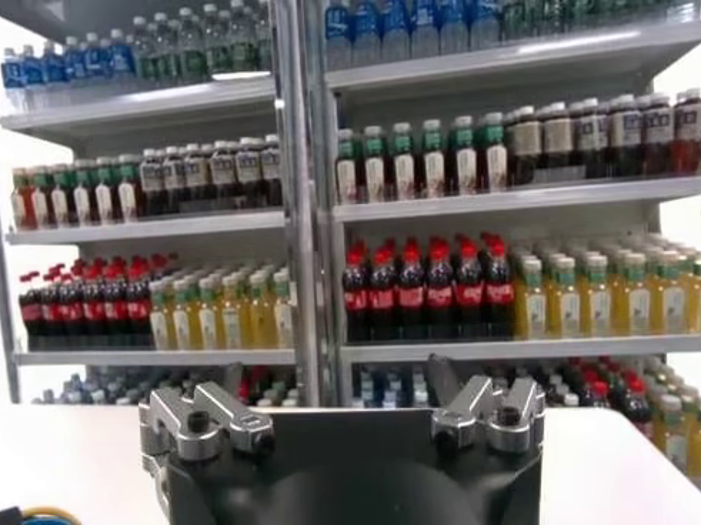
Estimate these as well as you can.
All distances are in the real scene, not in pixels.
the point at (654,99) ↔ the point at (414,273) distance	66.4 cm
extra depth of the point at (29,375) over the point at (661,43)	102.8 cm
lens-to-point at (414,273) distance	118.0 cm
